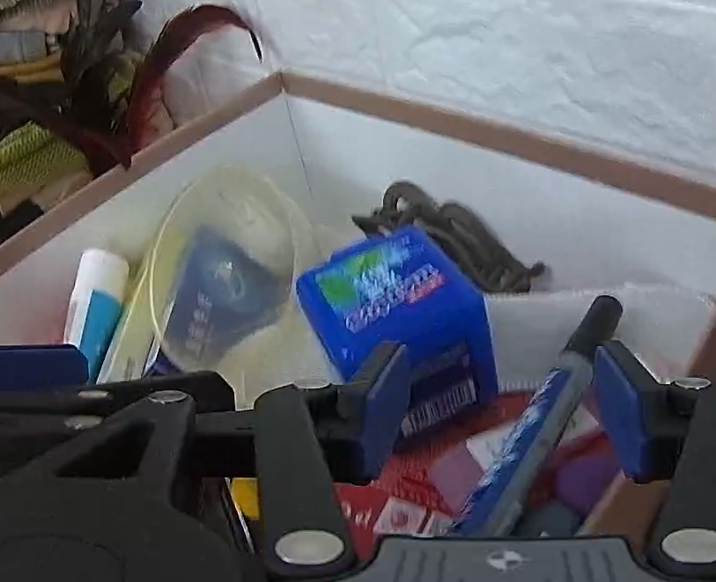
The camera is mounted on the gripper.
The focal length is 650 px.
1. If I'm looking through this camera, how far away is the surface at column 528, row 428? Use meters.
0.21
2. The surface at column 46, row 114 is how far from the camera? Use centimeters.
39
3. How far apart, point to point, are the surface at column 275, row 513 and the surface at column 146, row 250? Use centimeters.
32
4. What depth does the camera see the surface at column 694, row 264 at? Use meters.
0.25
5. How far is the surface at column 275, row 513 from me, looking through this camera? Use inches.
3
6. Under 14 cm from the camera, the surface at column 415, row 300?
no
